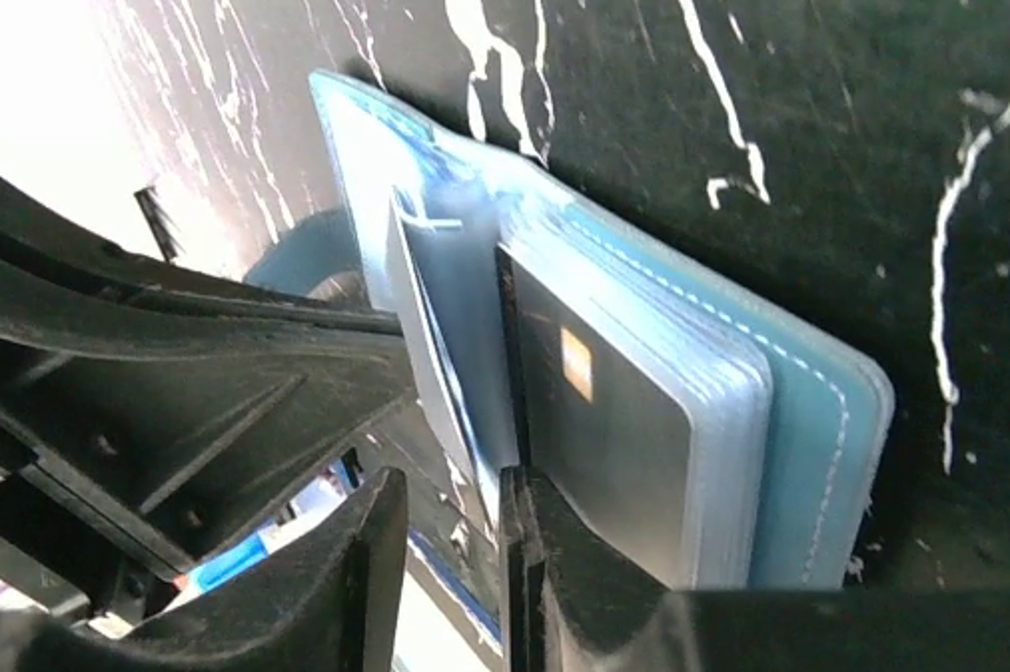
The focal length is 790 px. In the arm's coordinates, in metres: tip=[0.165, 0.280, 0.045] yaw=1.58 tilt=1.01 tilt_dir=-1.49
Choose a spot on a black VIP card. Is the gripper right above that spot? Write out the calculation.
Black VIP card: at (605, 433)
Where the gripper would land: (544, 427)
Offset right in the image ~ 0.017 m
Offset up in the image ~ 0.022 m
Image right, in the arm's axes = (cos(yaw), sin(yaw)) = (cos(1.58), sin(1.58)) = (-0.009, 1.000)
Image up, in the arm's axes = (-sin(yaw), cos(yaw)) = (-1.000, -0.009)
Move = offset right * image right + offset up * image up = 0.017 * (-0.009, 1.000) + 0.022 * (-1.000, -0.009) = (-0.022, 0.017) m
New position = tip + move = (0.165, 0.280) + (-0.022, 0.017) = (0.143, 0.297) m
Length of the move = sqrt((-0.022)**2 + 0.017**2) = 0.028 m
Lined up (within 0.02 m)? 0.028 >= 0.02, so no
